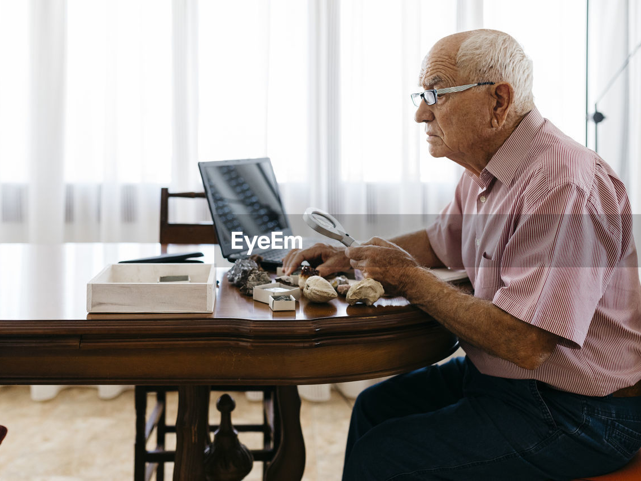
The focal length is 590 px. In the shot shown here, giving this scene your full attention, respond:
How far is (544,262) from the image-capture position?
40.1 inches

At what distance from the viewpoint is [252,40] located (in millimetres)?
2739

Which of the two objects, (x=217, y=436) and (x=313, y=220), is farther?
(x=217, y=436)

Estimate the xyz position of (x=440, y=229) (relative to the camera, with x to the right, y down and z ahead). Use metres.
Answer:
(0.32, -0.03, 1.58)

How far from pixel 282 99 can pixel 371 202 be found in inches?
25.5

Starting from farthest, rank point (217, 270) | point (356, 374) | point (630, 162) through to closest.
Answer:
point (630, 162) → point (217, 270) → point (356, 374)

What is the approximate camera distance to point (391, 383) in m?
1.48

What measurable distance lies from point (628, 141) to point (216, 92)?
1.92 meters

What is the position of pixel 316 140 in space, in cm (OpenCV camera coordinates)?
(-2, -47, 278)

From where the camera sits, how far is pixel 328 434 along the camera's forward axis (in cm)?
249

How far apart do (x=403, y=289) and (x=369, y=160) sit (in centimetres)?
177

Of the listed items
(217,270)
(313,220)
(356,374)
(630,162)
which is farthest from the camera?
(630,162)

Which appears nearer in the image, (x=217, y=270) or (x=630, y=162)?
(x=217, y=270)

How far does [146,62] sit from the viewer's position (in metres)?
2.73

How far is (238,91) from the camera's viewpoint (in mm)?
2765

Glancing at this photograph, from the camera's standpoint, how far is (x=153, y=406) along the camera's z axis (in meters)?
2.86

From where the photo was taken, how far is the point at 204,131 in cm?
279

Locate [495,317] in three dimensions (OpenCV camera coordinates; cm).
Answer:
(31, 14, 104)

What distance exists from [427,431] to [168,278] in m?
0.59

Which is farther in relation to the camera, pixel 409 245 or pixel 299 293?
pixel 409 245

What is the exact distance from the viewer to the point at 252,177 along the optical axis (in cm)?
168

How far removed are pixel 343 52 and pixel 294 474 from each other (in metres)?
1.95

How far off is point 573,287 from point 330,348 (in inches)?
17.0
